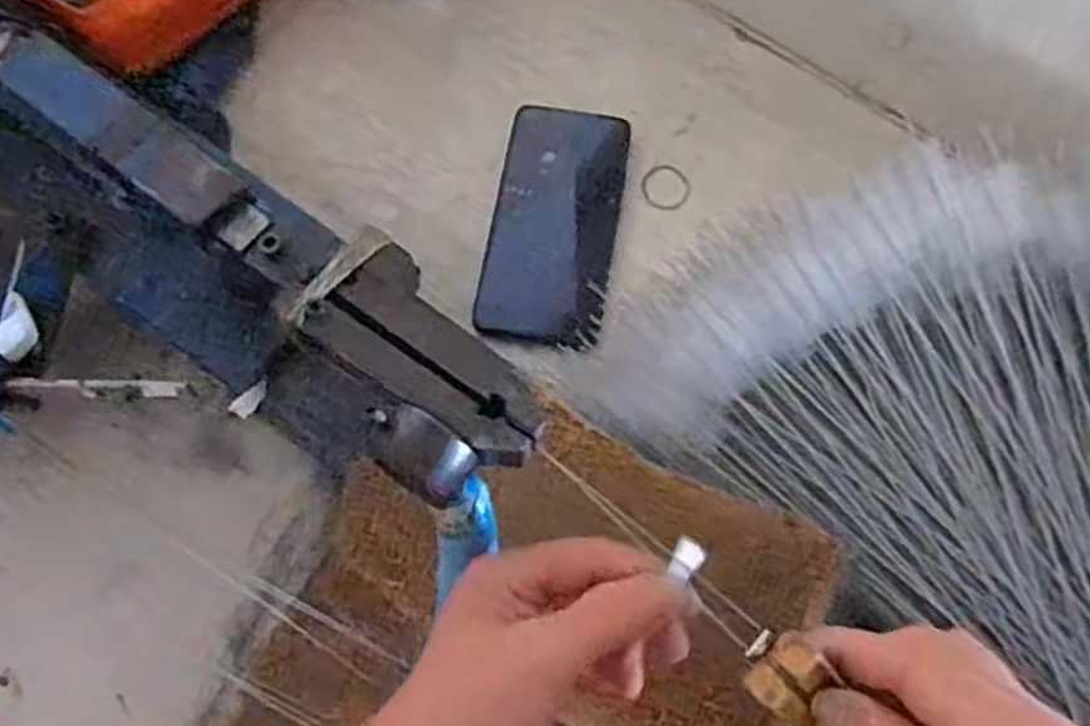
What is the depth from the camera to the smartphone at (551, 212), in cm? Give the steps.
Edge pixels: (574, 111), (531, 346)
Actual span parallel to the image plane ≈ 14.9 cm
Span in pixels = √((574 - 531)² + (346 - 111)²) = 239 px
Focal length ≈ 850 px
Distance = focal length × actual span / span in pixels = 850 × 14.9 / 239 = 53.0 cm
